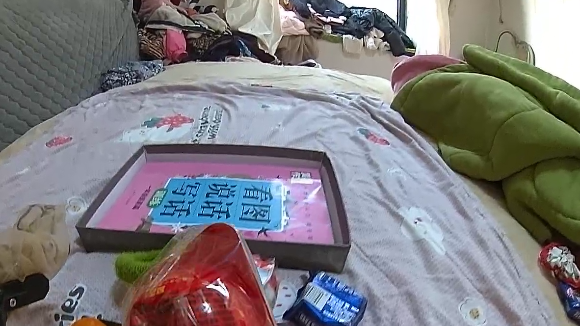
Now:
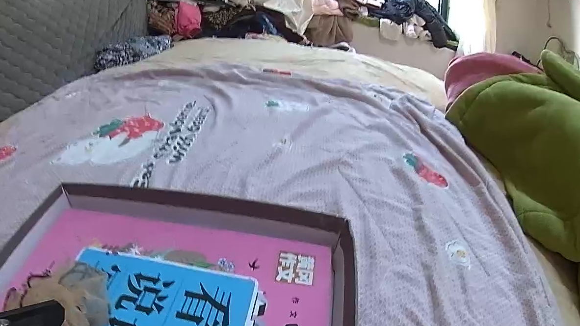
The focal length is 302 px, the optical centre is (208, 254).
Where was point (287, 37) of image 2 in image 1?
[261, 57]
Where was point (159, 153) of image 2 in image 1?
[198, 134]
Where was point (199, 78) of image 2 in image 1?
[204, 91]
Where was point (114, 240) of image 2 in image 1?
[190, 172]
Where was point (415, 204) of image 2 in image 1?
[366, 152]
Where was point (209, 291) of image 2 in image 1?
[257, 187]
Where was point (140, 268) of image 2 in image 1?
[213, 182]
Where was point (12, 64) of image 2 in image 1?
[39, 78]
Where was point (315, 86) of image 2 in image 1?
[292, 93]
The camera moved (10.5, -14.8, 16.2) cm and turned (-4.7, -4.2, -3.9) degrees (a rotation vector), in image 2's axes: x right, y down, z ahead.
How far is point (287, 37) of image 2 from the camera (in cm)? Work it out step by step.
Same point in image 1: (261, 57)
Lens distortion: too large to triangulate
Depth ≈ 154.5 cm
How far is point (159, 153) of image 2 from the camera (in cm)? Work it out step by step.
Same point in image 1: (198, 134)
Lens distortion: too large to triangulate
Depth ≈ 38.0 cm
